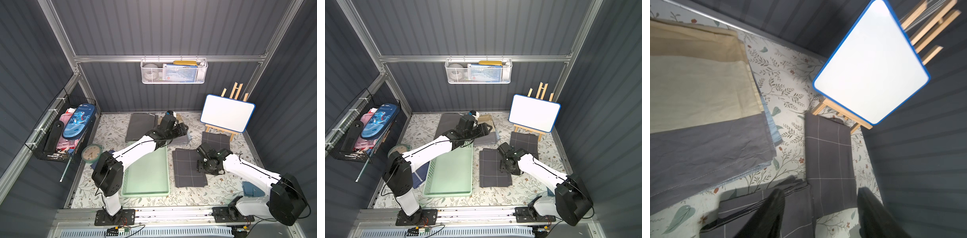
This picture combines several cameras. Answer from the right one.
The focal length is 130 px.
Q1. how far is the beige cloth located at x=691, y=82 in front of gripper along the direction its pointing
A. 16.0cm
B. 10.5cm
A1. A

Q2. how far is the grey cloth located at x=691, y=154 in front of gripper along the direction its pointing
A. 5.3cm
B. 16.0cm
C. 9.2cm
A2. C

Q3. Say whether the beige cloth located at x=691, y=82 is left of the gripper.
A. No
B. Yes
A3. B

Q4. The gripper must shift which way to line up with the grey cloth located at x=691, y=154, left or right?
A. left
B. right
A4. A

